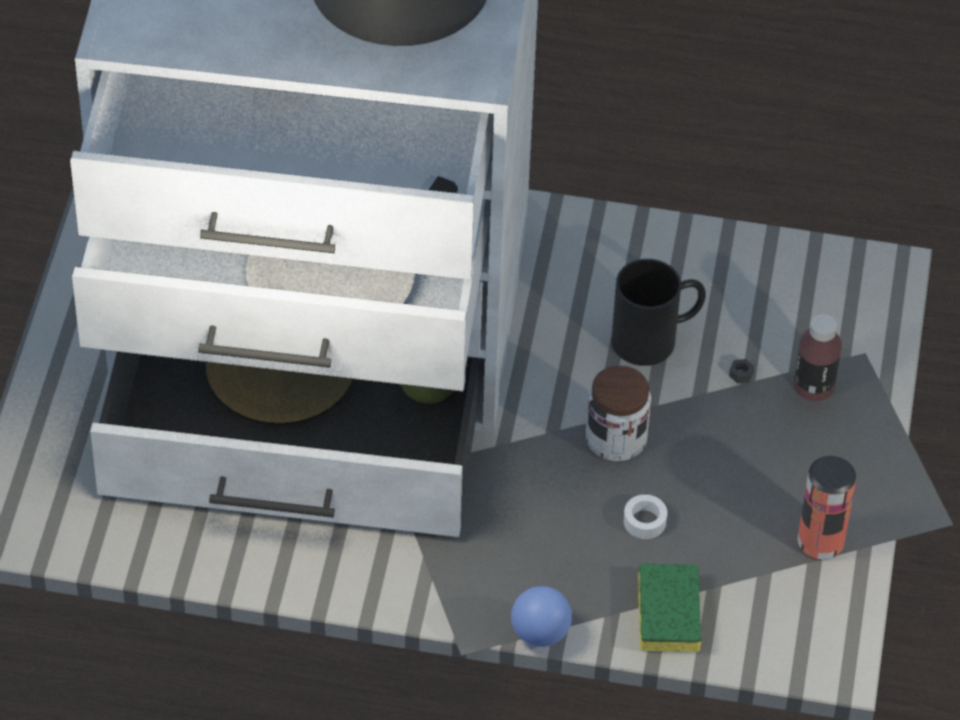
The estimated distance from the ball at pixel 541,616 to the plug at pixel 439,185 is 0.49 m.
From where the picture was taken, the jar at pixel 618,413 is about 3.87 m away.
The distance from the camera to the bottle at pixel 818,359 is 3.94 m.
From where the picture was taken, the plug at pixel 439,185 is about 3.61 m away.
